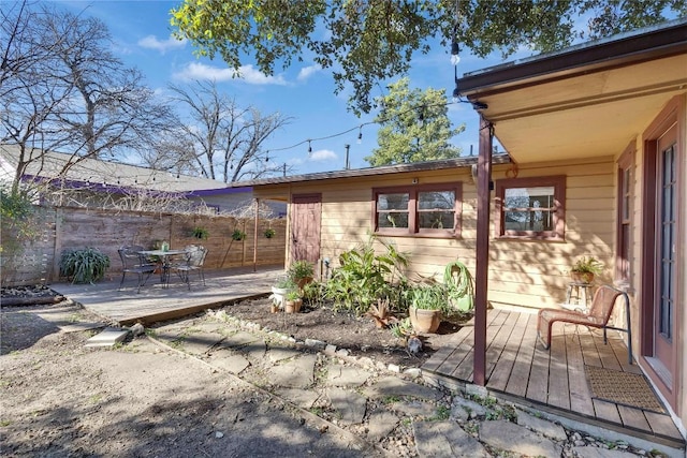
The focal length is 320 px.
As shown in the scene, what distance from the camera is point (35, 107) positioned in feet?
21.0

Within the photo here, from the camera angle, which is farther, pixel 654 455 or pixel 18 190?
pixel 18 190

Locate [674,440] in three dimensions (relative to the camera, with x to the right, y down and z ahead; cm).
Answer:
(191, 122, 186)

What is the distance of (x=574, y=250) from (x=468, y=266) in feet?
4.65

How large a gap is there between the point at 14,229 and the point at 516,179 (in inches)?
304

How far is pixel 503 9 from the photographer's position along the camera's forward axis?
5.17 meters

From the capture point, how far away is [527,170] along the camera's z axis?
15.7 ft

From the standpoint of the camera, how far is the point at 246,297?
18.3ft

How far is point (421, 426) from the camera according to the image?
2168mm

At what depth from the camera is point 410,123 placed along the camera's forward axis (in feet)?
64.7

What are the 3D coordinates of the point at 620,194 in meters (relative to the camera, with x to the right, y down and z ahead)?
(3.40, -0.42, 3.95)

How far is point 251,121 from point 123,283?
16.7 m

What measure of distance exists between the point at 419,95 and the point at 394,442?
20602 mm

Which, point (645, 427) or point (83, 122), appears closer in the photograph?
point (645, 427)

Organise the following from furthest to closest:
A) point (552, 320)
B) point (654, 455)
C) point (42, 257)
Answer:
point (42, 257)
point (552, 320)
point (654, 455)

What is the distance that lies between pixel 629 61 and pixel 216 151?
71.9ft

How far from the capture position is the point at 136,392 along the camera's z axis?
2.55 meters

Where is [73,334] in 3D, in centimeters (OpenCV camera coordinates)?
(-315, 123, 376)

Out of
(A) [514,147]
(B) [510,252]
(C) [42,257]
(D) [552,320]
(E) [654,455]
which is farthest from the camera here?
(C) [42,257]

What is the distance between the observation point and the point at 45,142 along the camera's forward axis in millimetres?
6762

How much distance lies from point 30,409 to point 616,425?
12.8 feet

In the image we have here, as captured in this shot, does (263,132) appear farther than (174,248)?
Yes

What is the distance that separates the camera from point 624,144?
3605mm
